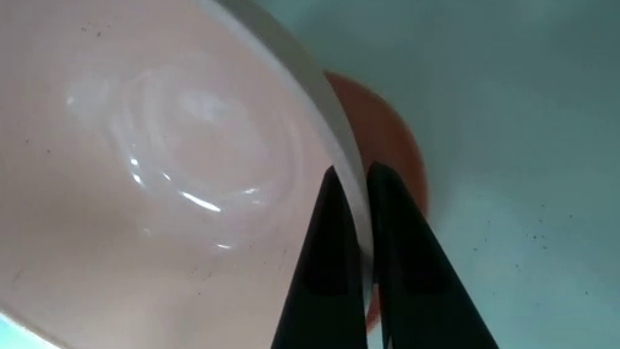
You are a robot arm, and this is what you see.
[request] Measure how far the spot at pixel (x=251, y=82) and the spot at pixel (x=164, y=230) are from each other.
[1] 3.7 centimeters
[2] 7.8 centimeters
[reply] [2] 7.8 centimeters
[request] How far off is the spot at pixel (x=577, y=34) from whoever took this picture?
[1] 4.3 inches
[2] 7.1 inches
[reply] [2] 7.1 inches
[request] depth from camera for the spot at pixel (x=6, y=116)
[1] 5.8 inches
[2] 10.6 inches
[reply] [1] 5.8 inches
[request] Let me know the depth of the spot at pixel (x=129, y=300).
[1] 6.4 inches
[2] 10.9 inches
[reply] [1] 6.4 inches
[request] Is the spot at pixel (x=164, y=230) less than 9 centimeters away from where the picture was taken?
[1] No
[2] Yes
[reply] [1] No
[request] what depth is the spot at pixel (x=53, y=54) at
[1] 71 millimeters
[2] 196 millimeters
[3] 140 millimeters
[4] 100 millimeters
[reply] [3] 140 millimeters
